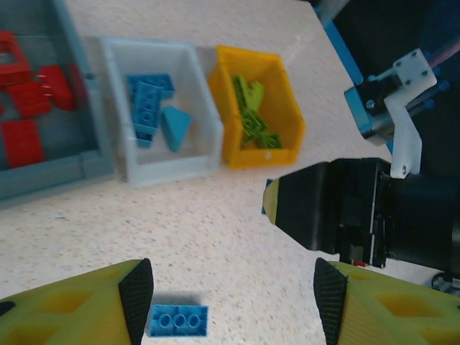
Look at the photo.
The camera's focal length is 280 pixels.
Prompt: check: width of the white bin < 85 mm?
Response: No

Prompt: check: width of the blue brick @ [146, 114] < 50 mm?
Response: Yes

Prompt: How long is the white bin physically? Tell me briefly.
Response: around 184 mm

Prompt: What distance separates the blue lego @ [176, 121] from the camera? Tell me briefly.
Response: Its depth is about 382 mm.

